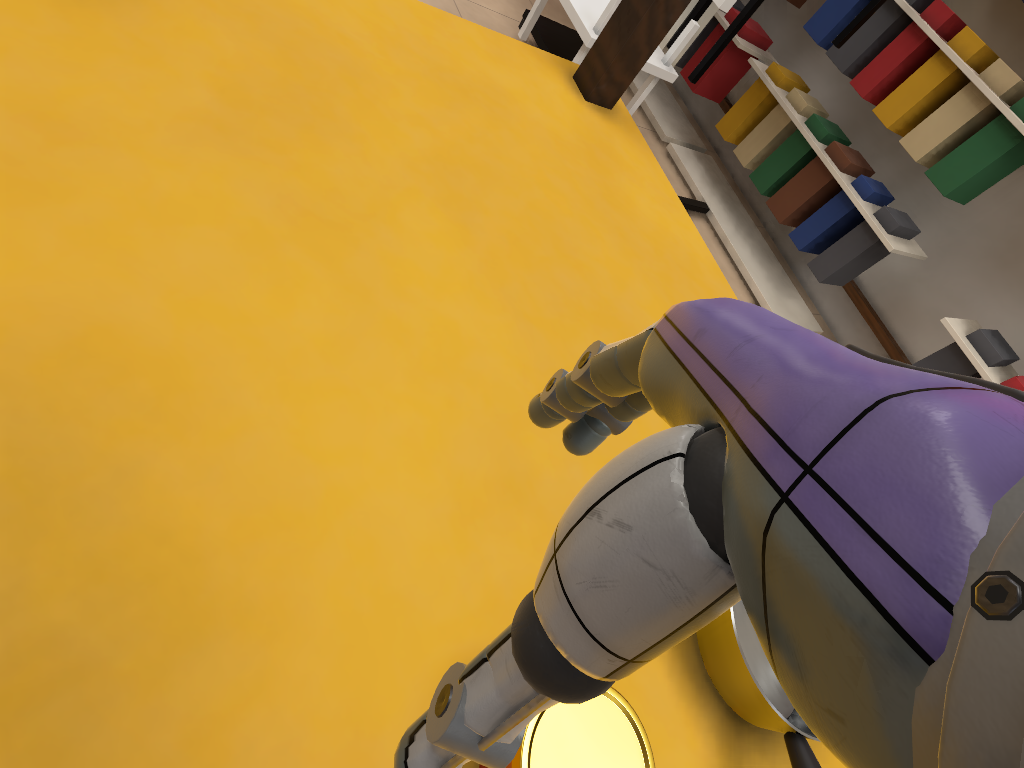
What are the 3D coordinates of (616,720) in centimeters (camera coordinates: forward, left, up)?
(33.9, -6.2, -19.9)

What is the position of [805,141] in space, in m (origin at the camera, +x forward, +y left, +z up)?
(2.514, -1.290, 1.065)

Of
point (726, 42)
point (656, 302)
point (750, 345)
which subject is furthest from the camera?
point (726, 42)

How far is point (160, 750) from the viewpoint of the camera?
27.5 cm

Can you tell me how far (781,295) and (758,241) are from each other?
0.369 metres

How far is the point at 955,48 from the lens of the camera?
2064 millimetres

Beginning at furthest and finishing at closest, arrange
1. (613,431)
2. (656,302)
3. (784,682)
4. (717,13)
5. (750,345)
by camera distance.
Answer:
(717,13), (656,302), (613,431), (750,345), (784,682)

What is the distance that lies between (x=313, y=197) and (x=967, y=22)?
292.7 cm

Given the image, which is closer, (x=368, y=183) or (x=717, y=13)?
(x=368, y=183)

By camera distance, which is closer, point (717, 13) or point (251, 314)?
point (251, 314)

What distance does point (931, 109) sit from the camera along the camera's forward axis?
7.326ft

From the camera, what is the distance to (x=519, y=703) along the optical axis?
0.114 meters

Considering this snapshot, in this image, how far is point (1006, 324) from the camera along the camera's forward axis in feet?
7.807

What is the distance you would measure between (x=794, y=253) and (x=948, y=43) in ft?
3.755

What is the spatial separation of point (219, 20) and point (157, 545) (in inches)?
20.69

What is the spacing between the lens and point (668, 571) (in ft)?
0.281

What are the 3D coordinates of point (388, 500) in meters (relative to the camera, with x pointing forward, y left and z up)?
(0.399, 0.086, -0.081)

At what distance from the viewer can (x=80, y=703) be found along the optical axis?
0.883 feet

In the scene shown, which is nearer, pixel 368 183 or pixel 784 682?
pixel 784 682

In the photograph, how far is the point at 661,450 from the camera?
0.091 metres

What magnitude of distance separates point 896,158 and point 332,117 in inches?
118.11

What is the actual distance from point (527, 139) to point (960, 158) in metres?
2.125

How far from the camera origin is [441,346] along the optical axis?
496 mm
